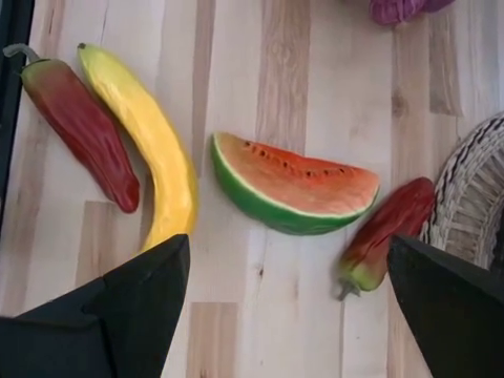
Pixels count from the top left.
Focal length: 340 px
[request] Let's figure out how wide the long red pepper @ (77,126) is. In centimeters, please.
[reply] 3.7
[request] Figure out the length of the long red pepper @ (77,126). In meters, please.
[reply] 0.155
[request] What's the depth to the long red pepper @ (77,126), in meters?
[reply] 0.245
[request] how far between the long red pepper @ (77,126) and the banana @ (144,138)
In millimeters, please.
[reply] 49
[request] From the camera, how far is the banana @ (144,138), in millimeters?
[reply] 248
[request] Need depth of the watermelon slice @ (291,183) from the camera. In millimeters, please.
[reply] 268
